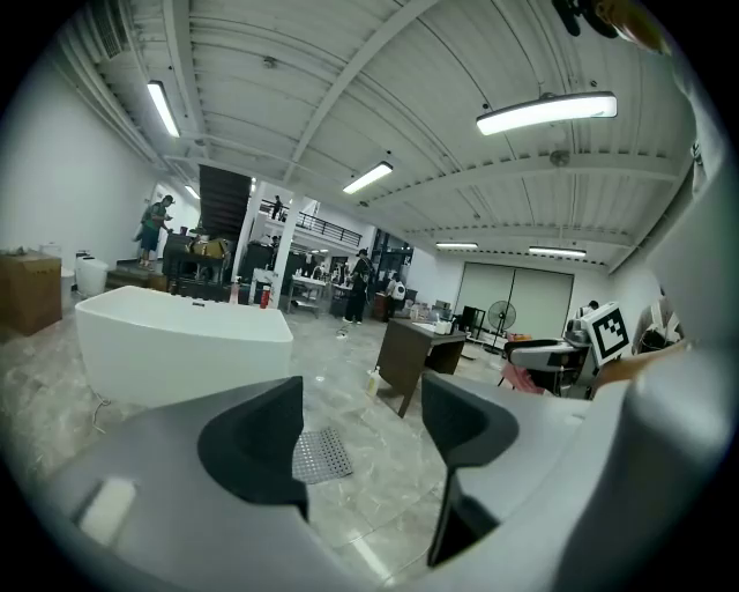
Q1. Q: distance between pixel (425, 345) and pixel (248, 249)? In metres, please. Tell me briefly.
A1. ~3.74m

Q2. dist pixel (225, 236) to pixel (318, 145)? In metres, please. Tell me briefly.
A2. Straight line: 3.34m.

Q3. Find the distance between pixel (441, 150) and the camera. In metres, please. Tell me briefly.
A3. Estimated at 1.74m.

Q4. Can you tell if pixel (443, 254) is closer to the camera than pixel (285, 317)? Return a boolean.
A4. False

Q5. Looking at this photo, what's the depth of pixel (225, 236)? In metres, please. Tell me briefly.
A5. 3.66m.

